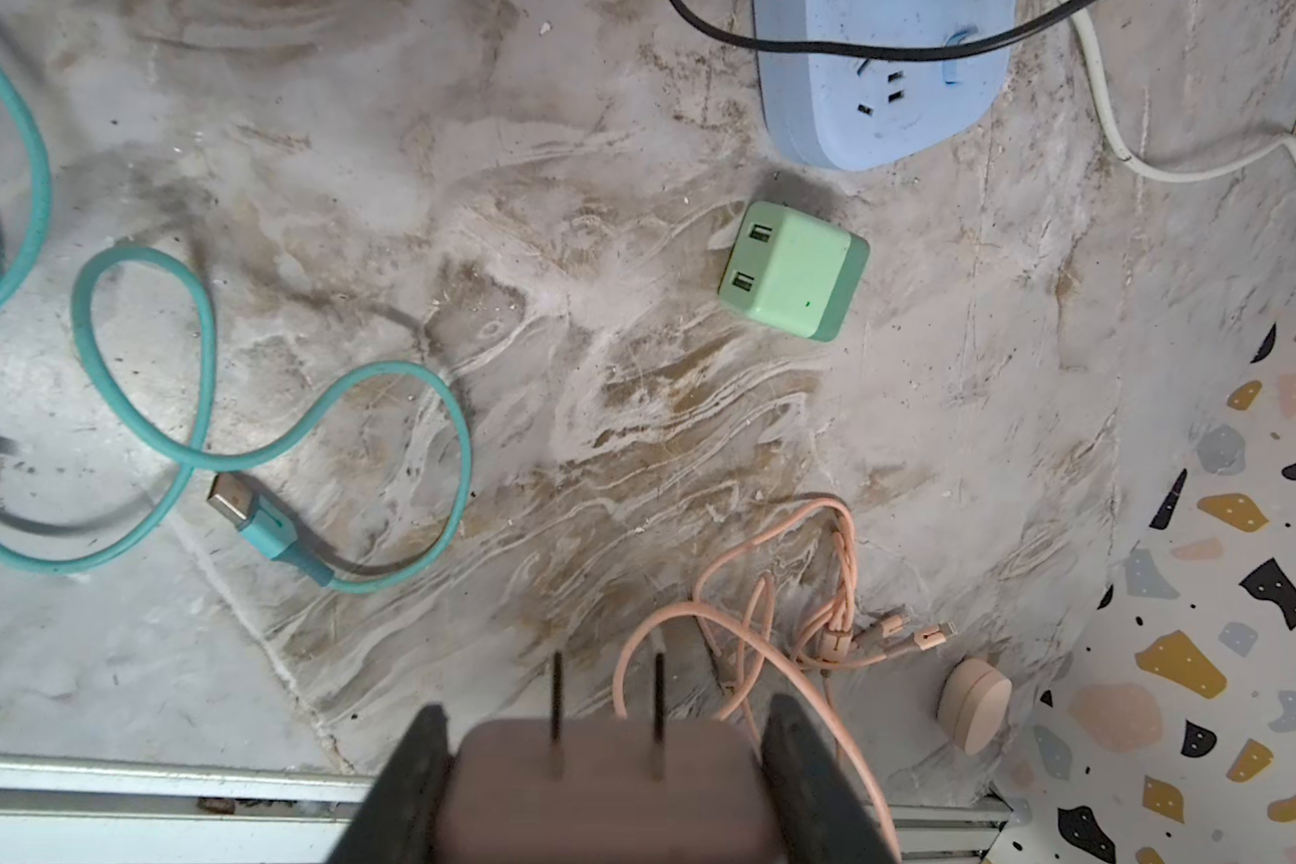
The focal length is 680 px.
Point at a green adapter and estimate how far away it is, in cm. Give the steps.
Position in the image: (794, 267)
Endpoints: (733, 250), (852, 293)
Size in pixels = √((852 - 733)² + (293 - 250)²) = 127 px
True size ≈ 4.9 cm
Distance = focal length · true size / size in pixels = 680 · 4.9 / 127 = 26.2 cm
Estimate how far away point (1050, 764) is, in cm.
57.7
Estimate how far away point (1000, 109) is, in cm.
30.4
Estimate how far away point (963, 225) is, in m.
0.318
